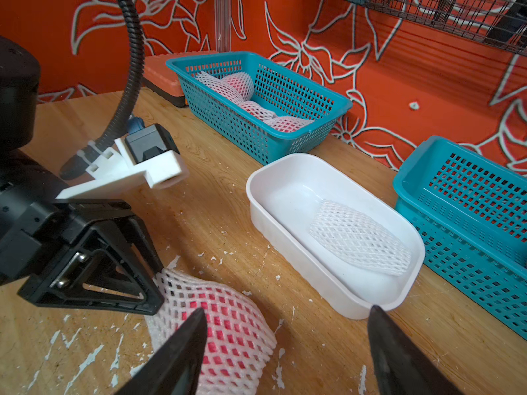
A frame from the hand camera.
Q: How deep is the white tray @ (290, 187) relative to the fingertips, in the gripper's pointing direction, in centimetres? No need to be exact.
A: That'd be 31 cm.
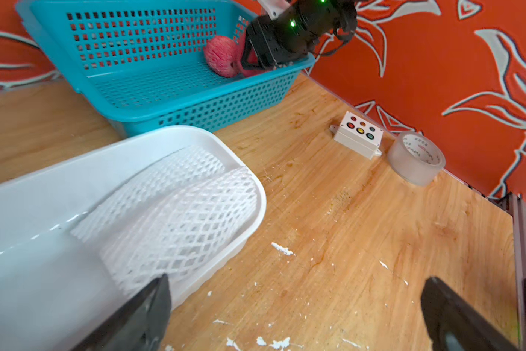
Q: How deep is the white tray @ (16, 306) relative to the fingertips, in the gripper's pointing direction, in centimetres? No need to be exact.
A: That'd be 7 cm.
